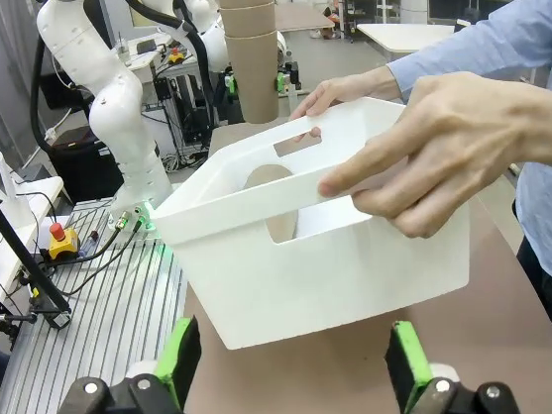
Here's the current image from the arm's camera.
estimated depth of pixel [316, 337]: 0.49 meters
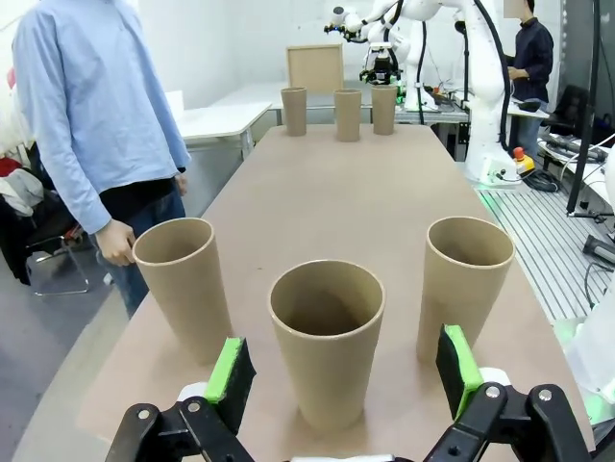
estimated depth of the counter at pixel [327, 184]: 0.80 meters
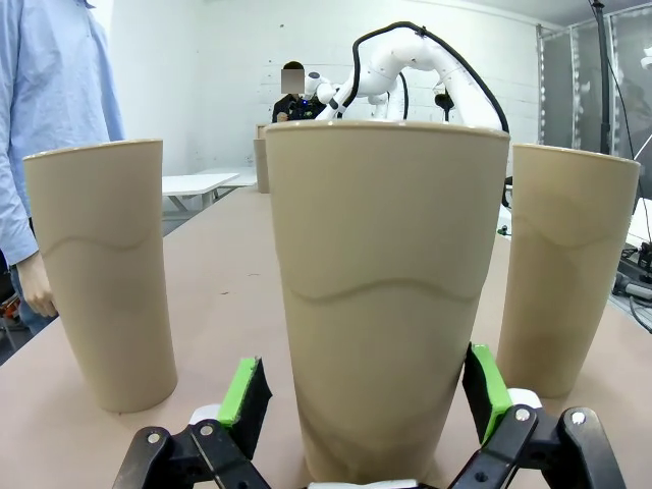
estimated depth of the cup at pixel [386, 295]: 0.10 meters
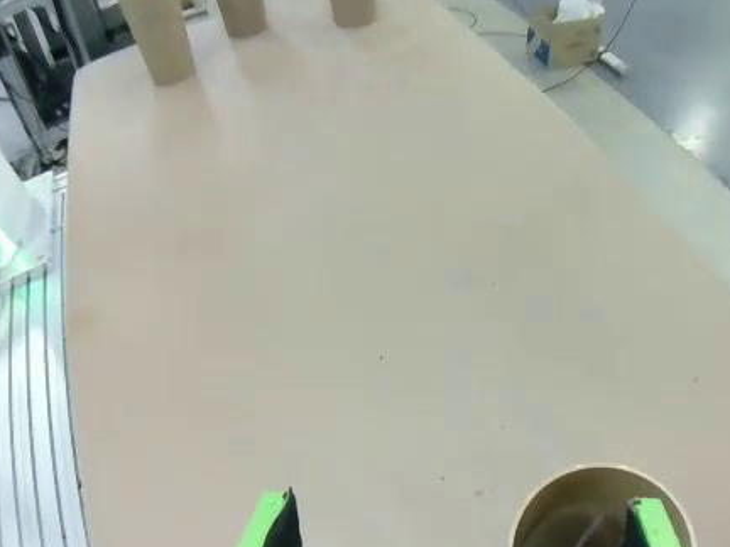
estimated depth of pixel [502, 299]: 0.51 meters
